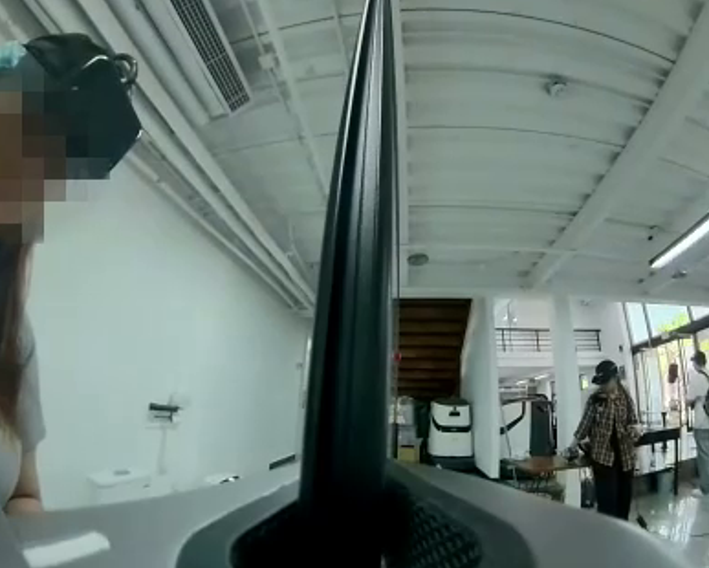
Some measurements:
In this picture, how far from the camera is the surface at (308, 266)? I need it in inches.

126.2

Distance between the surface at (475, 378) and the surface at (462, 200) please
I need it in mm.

2339

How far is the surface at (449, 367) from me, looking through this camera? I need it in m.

4.029

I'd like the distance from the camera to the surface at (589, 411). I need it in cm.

160.2

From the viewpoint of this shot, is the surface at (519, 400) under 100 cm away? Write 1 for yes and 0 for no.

0

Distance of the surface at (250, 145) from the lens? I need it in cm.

174.8

